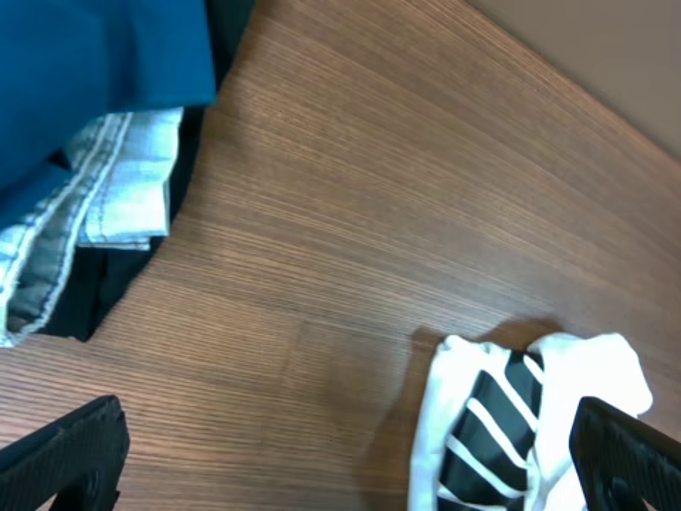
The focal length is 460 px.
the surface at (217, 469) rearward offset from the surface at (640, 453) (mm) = 204
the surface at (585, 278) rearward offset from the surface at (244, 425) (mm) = 142
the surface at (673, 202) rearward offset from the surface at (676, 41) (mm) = 143
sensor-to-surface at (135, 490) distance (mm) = 256
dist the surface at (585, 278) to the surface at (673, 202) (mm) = 171
